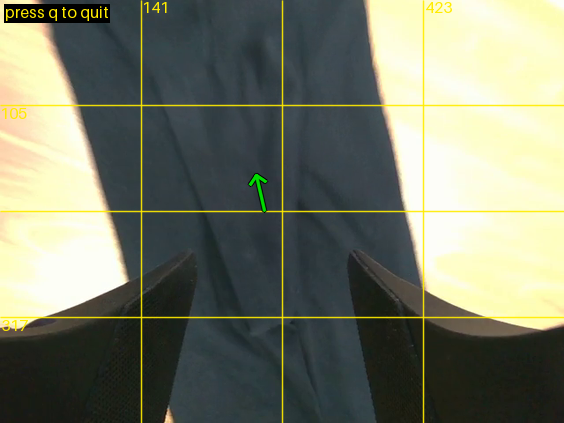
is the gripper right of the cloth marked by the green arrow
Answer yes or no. yes
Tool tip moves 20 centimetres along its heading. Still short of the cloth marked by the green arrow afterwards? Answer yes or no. no
